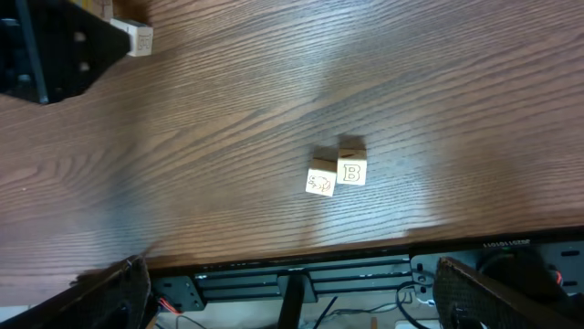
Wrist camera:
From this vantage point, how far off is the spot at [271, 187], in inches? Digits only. 15
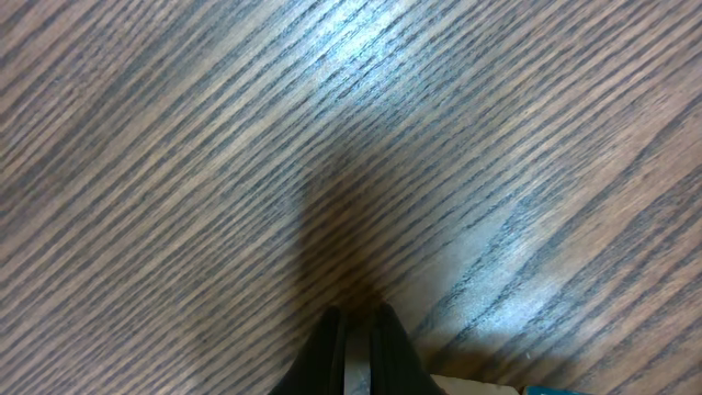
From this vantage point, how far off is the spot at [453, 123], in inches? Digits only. 3
